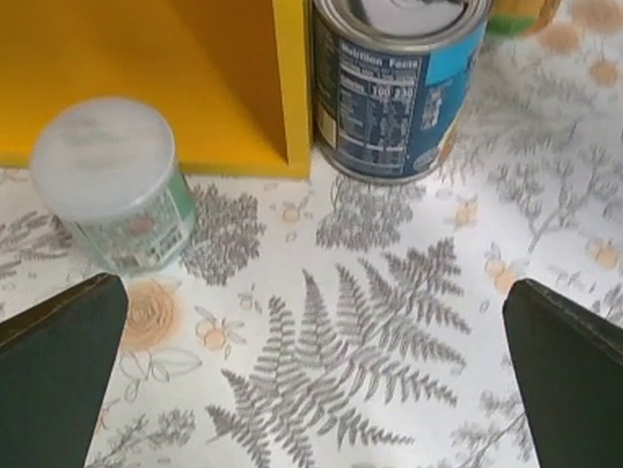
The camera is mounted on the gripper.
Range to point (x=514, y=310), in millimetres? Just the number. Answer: 148
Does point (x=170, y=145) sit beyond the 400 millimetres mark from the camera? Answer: no
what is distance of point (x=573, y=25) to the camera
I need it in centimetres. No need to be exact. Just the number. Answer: 42
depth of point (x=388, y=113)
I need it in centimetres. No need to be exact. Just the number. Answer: 31
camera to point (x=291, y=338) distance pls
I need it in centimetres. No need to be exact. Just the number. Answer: 32
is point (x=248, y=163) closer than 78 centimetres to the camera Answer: yes
